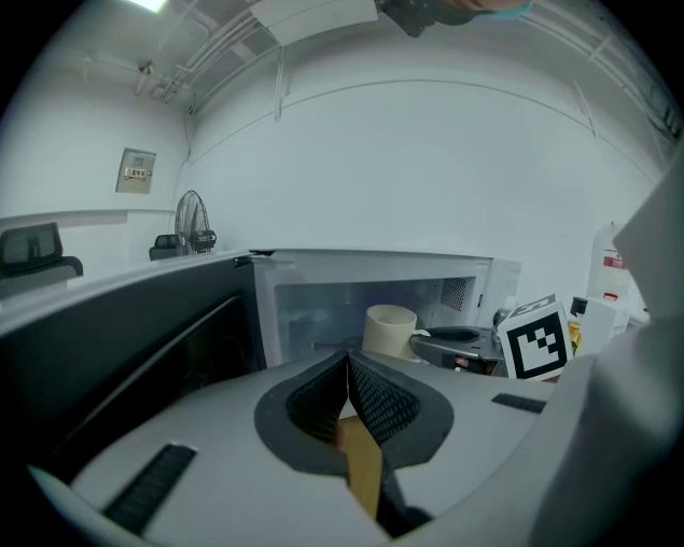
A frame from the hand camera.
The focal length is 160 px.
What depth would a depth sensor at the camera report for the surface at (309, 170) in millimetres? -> Roughly 938 millimeters
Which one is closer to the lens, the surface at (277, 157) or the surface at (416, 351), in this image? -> The surface at (416, 351)
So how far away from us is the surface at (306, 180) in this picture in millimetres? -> Roughly 957 millimeters
